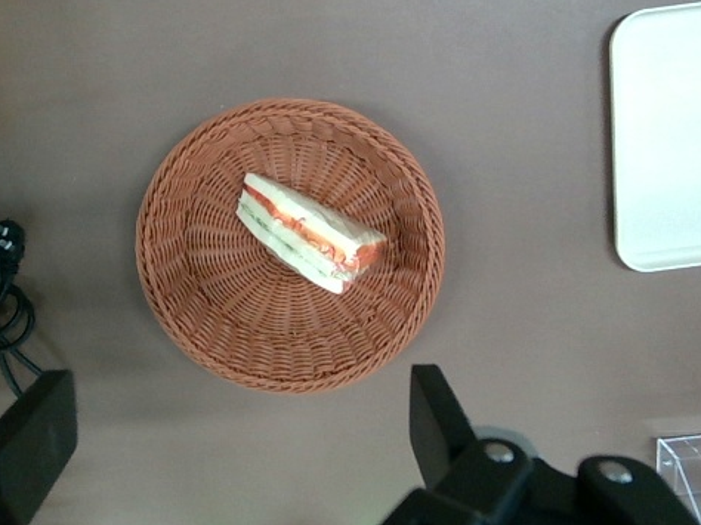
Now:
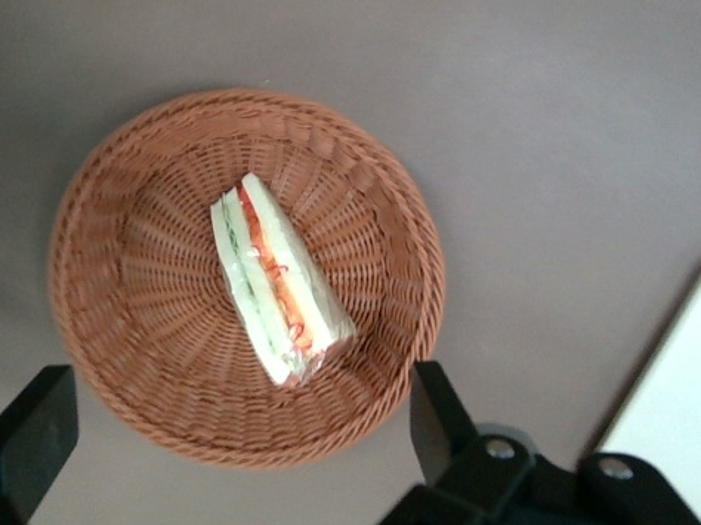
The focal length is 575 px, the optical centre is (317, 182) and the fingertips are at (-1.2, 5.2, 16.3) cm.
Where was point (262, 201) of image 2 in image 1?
[265, 186]
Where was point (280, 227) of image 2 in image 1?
[285, 195]
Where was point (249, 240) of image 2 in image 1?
[270, 216]
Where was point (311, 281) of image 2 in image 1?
[325, 218]
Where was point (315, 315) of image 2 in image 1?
[338, 237]
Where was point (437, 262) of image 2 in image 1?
[406, 156]
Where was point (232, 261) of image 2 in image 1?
[268, 236]
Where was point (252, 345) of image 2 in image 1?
[319, 286]
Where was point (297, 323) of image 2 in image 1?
[329, 248]
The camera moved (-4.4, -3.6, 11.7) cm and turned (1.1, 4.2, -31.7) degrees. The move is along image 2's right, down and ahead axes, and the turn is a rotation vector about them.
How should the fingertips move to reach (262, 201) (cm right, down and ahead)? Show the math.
Match in image 1: (265, 186)
Lens distortion: small
With the camera's turn undone = (265, 186) rotated by (-1.1, -4.2, 31.7) degrees = (227, 157)
Disparity in y = 157 - 201 = -44 px
Pixels from centre = 157 - 182 = -25 px
Depth = (focal length * move down - pixels from centre * move ahead) / disparity = (575 * (-3.6) - (-25) * 11.7) / (-44) = (-2070 - (-292.5)) / (-44) = -1777.5 / (-44) = 40.4 cm
Right of the camera = (x - centre x) * depth / focal length = (262 - 317) * 40.4 / 575 = -3.9 cm
Down from the camera = (y - centre y) * depth / focal length = (201 - 182) * 40.4 / 575 = 1.3 cm
From the fingertips = (right, down, depth) - fingertips = (-3.9, 1.3, 40.4) - (-1.2, 5.2, 16.3) = (-2.7, -3.9, 24.1) cm
If I closed now, would that point be between the fingertips? no
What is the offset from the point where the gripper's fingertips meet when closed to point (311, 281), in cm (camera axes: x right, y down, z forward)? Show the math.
Match in image 1: (325, 218)
Lens distortion: small
With the camera's turn undone = (325, 218) rotated by (-1.1, -4.2, 31.7) degrees = (262, 216)
Disparity in y = 216 - 281 = -65 px
Pixels from centre = 216 - 182 = 34 px
Depth = (focal length * move down - pixels from centre * move ahead) / disparity = (575 * (-3.6) - 34 * 11.7) / (-65) = (-2070 - 397.8) / (-65) = -2467.8 / (-65) = 38.0 cm
Right of the camera = (x - centre x) * depth / focal length = (311 - 317) * 38.0 / 575 = -0.4 cm
Down from the camera = (y - centre y) * depth / focal length = (281 - 182) * 38.0 / 575 = 6.5 cm
From the fingertips = (right, down, depth) - fingertips = (-0.4, 6.5, 38.0) - (-1.2, 5.2, 16.3) = (0.8, 1.3, 21.7) cm
If I closed now, would that point be between the fingertips? no
